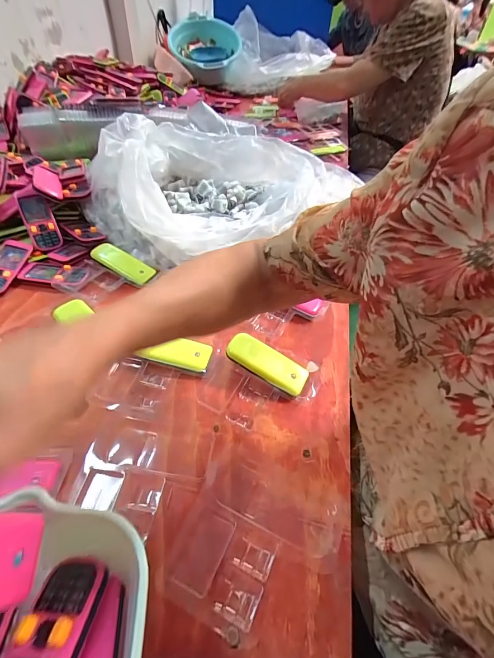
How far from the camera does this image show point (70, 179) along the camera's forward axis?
1.893 ft

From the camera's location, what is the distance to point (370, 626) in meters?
0.341

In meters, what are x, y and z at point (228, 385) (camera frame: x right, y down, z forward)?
(-0.023, 0.071, 0.397)

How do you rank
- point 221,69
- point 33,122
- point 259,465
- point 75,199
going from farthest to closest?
point 221,69 → point 33,122 → point 75,199 → point 259,465

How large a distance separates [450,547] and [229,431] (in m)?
0.214

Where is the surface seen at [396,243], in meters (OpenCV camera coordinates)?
(0.094, -0.054, 0.200)

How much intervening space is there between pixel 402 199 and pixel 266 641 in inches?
12.98

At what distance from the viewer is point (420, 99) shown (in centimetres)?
103.7

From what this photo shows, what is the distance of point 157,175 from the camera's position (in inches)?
25.15

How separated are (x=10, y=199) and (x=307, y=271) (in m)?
0.559

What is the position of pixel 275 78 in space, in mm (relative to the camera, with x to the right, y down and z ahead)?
(128, -1135, 1442)

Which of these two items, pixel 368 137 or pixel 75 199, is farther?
pixel 368 137

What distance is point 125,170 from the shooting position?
505 millimetres

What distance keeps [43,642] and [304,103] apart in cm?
146.1

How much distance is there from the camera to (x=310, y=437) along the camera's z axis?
355mm

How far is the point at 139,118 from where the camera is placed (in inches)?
24.28

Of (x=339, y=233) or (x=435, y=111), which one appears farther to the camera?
(x=435, y=111)

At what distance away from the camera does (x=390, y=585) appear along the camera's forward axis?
13.33 inches

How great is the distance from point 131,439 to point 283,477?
0.162m

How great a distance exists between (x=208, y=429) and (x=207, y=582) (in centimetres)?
13.7

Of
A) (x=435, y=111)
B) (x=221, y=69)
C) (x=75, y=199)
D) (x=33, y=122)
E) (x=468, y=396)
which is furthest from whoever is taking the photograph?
(x=221, y=69)

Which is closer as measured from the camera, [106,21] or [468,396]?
[468,396]

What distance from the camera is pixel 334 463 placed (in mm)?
335
